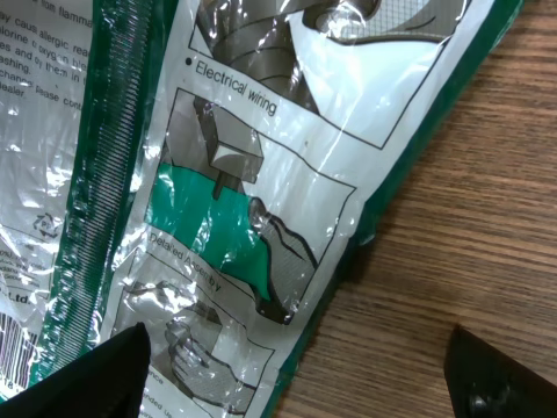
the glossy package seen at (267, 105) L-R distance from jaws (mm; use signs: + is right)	-7
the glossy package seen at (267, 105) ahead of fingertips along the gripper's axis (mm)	13
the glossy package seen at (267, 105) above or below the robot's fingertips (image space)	above
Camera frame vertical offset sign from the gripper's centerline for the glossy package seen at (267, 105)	up
